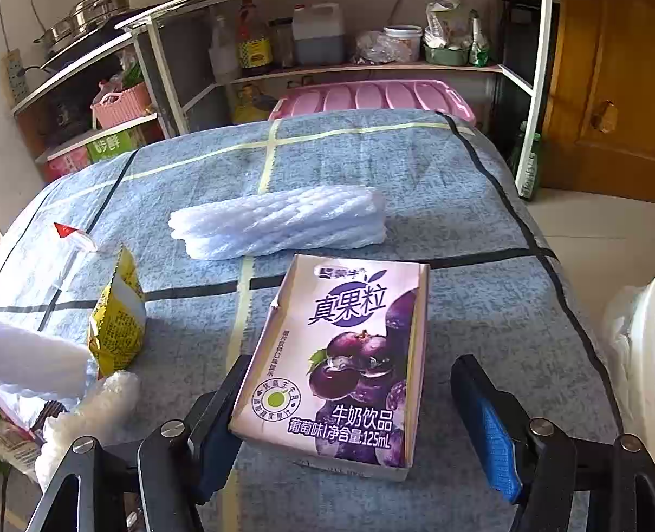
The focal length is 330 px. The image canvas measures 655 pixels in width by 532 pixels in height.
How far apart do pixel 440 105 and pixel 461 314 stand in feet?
2.653

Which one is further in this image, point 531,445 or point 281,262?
point 281,262

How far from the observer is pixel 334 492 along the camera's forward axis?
96 mm

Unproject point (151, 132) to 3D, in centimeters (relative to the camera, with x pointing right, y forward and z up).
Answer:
(-63.0, 99.8, 47.4)

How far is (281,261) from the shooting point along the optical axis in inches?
6.90

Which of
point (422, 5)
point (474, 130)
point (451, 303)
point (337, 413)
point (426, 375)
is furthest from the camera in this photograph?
point (422, 5)

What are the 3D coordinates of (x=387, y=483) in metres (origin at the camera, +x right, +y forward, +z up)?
(0.019, 0.095, -0.074)

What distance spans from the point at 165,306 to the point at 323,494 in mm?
126

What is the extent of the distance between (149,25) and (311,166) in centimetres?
80.6

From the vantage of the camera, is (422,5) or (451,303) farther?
(422,5)

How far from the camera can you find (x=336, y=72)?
98.1 centimetres

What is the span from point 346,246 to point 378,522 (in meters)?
0.125

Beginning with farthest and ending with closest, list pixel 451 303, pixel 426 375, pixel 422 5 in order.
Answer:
pixel 422 5 → pixel 451 303 → pixel 426 375

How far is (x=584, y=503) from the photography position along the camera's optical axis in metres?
0.070

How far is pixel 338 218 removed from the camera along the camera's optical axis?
0.507ft

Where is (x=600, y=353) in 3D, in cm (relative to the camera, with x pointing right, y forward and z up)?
(12.8, 11.4, -4.0)

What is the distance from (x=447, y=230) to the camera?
0.174m

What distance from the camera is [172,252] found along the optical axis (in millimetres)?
197

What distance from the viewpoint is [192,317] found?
160 millimetres

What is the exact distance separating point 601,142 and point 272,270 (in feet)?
3.996

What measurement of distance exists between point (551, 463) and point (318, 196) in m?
0.141

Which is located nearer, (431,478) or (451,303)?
(431,478)

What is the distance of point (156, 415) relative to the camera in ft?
0.404
